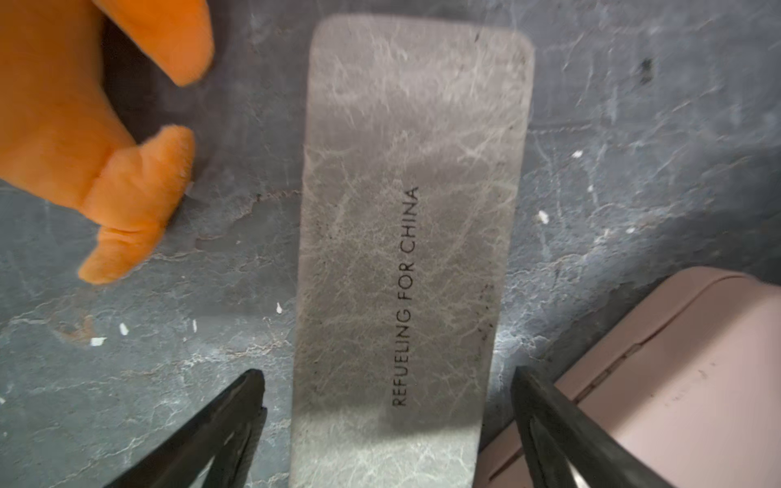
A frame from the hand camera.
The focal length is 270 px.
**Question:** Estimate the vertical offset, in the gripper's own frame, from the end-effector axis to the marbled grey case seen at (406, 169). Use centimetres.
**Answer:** 6.8 up

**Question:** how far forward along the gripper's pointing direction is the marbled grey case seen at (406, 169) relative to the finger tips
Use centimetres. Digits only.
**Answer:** 1.7

